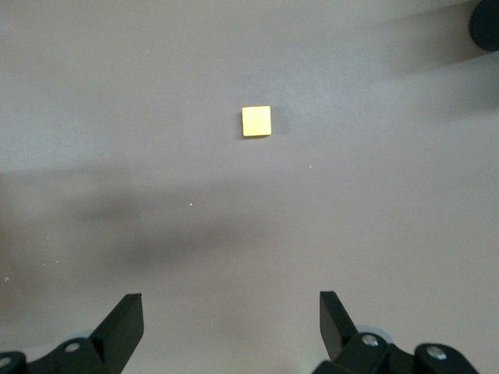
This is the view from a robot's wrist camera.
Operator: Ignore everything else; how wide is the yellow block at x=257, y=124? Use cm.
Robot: 5.0 centimeters
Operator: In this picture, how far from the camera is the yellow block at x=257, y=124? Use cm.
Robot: 53.5 centimeters
